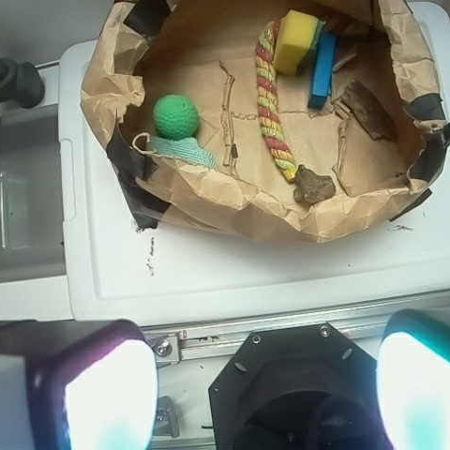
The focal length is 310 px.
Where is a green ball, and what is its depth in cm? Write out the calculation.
Pixel: (174, 112)
Opposite edges: (170, 94), (181, 139)
Span in pixels = sqrt((181 - 170)**2 + (139 - 94)**2) = 46 px
Physical span ~ 4.1 cm
Distance = focal length * physical span / span in pixels = 310 * 4.1 / 46 = 27.6 cm
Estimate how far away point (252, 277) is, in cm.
29.4
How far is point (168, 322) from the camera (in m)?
0.29
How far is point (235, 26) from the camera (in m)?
0.30
